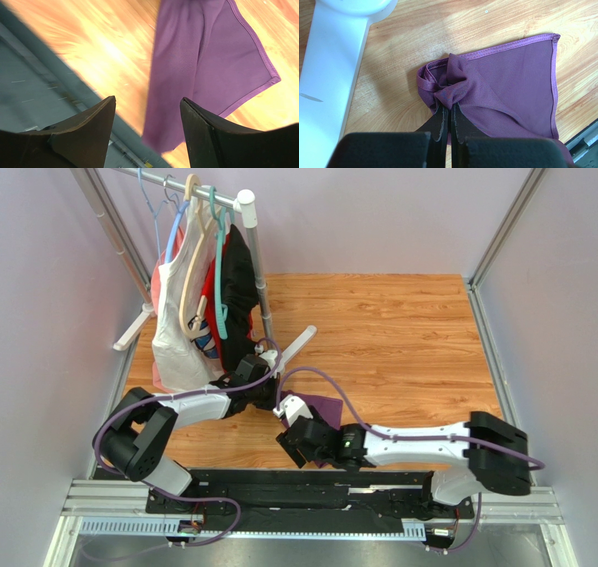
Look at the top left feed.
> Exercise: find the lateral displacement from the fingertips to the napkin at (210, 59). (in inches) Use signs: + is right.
+3.4
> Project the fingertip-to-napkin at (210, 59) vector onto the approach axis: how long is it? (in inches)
3.0
